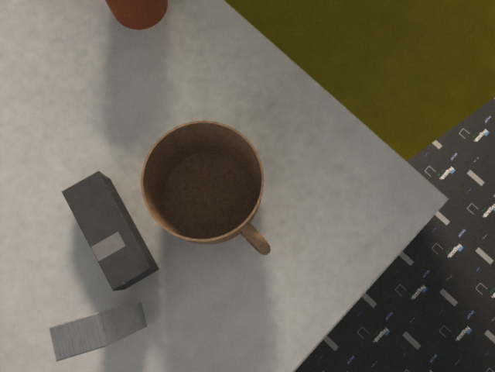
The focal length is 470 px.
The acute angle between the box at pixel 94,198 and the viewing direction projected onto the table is 29°.
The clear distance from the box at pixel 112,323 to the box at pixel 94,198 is 0.6 inches.
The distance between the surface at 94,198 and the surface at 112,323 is 5.0 inches.
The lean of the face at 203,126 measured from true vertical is 1°.
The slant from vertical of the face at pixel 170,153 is 2°.
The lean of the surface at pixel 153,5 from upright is 2°.
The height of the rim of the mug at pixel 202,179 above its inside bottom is 3.1 inches.
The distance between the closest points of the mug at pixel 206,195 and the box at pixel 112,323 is 2.7 inches.
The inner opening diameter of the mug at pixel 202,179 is 3.8 inches.
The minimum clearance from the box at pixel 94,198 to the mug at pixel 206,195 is 1.1 inches.
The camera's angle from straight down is 11°.
